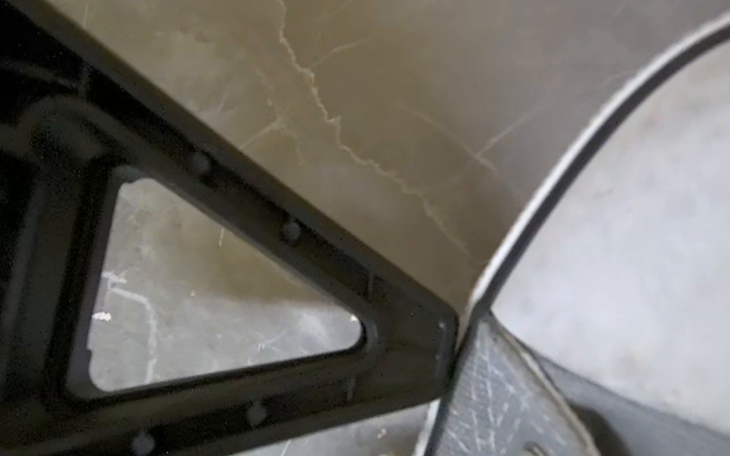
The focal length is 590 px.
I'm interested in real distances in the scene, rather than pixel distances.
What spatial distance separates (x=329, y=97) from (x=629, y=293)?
110 mm

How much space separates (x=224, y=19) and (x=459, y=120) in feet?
0.324

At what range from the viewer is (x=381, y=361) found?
100mm

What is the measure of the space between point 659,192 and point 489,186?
0.189 ft

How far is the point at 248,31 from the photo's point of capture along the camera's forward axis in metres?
0.195

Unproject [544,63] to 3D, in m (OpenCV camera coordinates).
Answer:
(0.041, -0.034, 0.134)

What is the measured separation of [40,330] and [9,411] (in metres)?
0.011

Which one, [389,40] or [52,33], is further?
[389,40]

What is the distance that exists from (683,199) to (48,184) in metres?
0.084

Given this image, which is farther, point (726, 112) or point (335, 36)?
point (335, 36)

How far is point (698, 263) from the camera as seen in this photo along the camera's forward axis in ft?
0.228

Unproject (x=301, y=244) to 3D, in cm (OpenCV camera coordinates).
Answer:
(-0.9, 0.3, 9.6)

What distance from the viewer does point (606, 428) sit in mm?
75

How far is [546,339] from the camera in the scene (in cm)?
8.7

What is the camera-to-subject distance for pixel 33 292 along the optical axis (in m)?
0.084

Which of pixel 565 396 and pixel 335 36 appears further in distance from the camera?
pixel 335 36

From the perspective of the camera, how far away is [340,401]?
0.097m

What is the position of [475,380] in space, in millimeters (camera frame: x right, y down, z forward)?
(19, 25, 97)

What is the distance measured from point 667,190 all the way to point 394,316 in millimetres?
47

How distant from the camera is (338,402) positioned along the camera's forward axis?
0.097 meters

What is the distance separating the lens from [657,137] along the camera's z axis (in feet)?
0.257
